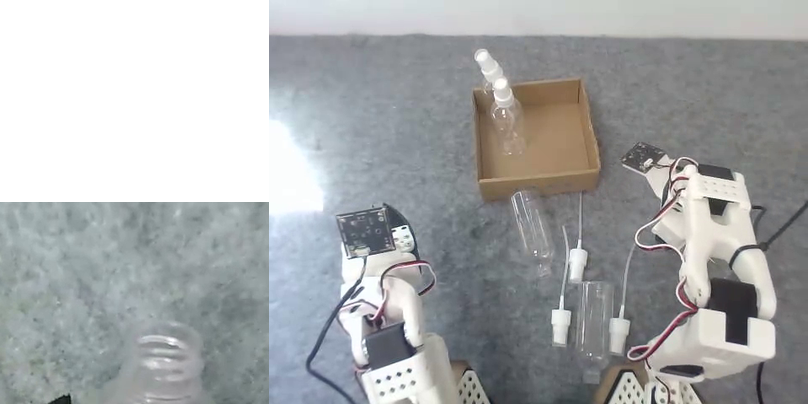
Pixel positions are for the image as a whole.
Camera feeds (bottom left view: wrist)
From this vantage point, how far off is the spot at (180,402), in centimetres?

Estimated at 13.2 cm.

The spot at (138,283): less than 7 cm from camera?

no

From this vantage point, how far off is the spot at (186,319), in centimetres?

12.9 cm, roughly.

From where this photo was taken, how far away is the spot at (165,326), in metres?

0.128 m or so.

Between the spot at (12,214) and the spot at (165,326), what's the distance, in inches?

Just about 2.1 in.

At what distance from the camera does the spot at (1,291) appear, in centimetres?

Looks like 12.2 cm.

